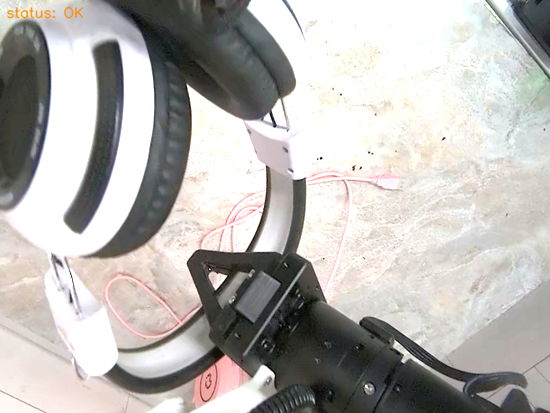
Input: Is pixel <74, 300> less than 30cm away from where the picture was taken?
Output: Yes
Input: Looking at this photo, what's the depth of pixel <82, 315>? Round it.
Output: 16cm
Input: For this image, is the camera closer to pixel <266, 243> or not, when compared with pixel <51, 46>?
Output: No
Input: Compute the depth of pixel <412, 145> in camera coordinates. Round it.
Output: 51cm
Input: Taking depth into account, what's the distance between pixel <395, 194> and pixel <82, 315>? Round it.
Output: 45cm
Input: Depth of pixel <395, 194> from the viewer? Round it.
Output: 54cm
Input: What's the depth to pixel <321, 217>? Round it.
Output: 53cm
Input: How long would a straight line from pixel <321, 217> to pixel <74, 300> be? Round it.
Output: 40cm
